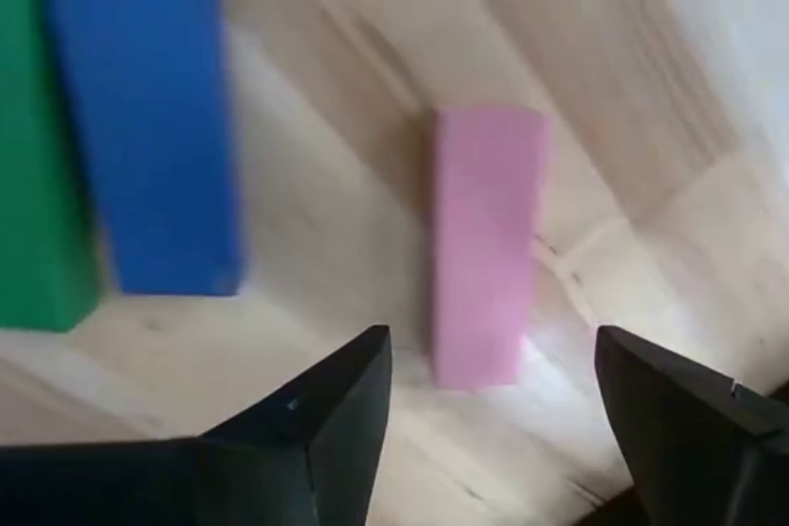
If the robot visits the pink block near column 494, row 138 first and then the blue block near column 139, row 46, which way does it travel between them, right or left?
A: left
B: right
A: left
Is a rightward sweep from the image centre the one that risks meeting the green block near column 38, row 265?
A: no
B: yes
A: no
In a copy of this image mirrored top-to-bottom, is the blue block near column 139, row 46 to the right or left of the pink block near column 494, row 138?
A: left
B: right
A: left
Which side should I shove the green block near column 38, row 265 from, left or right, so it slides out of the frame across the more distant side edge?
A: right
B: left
B: left
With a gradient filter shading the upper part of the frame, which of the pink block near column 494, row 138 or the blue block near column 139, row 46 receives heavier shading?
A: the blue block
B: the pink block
A: the blue block
